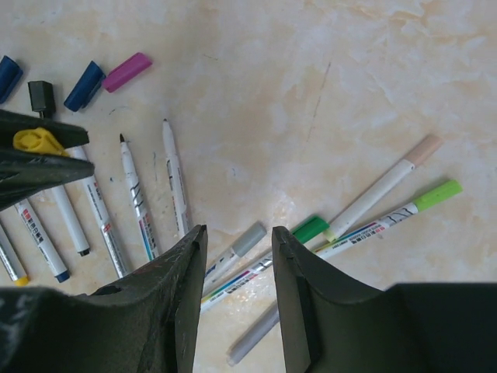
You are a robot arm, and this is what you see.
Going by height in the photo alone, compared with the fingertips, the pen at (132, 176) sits higher.
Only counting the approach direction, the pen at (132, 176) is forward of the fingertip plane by 8.7 centimetres.
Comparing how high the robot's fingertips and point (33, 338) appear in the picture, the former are higher.
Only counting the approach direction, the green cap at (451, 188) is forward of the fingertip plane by 8.1 centimetres.
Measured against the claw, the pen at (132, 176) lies left.
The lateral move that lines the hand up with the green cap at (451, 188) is 17.3 centimetres to the right.
